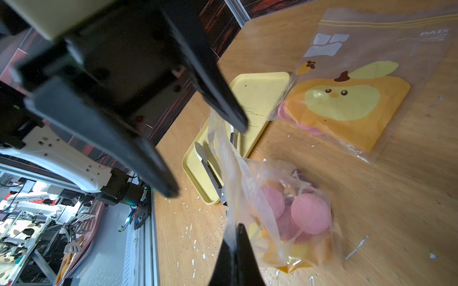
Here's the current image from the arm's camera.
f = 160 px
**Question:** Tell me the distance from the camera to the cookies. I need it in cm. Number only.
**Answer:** 17.6

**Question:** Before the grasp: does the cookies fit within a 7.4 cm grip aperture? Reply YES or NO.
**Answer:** YES

